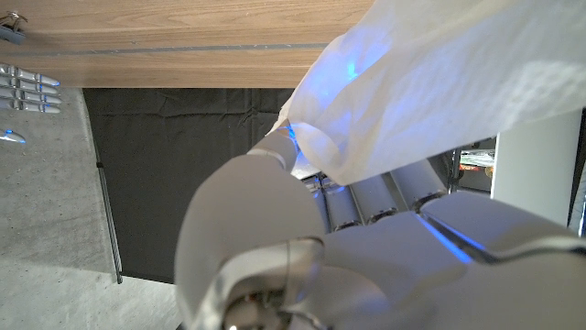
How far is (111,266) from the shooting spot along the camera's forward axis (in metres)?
1.105

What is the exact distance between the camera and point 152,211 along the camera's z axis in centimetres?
99.7

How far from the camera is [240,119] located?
2.720 feet

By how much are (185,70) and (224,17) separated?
12.00 inches

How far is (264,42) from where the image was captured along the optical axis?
438 millimetres

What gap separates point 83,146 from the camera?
3.157 ft

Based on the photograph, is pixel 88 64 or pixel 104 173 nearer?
pixel 88 64

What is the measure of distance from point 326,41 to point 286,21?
10.1 cm

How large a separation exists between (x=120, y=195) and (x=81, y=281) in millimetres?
401

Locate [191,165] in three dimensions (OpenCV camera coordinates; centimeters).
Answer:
(-45.7, -4.0, 90.9)

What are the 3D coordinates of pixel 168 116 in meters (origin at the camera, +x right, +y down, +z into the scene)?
(-0.545, -0.233, 0.884)

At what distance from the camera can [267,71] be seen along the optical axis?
586 millimetres

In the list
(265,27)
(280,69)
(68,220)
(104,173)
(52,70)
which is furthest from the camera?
(104,173)

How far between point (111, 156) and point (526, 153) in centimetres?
241.7

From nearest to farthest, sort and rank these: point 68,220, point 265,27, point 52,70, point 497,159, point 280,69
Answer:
1. point 265,27
2. point 280,69
3. point 52,70
4. point 68,220
5. point 497,159

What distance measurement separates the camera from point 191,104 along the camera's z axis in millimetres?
850

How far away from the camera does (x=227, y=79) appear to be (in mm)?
655

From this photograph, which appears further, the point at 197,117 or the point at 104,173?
the point at 104,173

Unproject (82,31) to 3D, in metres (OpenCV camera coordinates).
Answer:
(-0.441, -0.275, 0.424)

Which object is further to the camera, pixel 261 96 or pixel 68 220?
pixel 68 220

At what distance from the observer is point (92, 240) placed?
1.010 m

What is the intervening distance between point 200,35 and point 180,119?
1.776 feet

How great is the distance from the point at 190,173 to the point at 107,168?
0.463m
